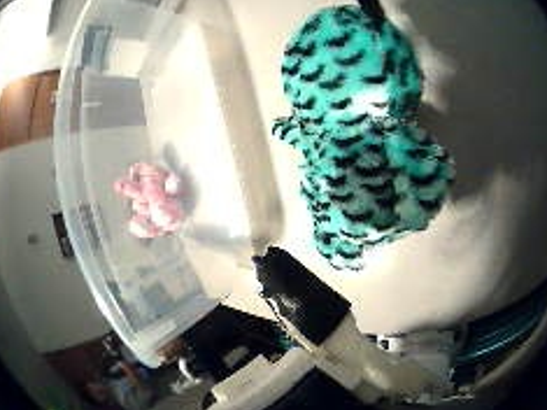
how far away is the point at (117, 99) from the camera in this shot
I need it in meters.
0.098
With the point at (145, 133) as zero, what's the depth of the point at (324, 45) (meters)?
-0.073
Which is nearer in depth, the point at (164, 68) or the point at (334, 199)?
point at (334, 199)
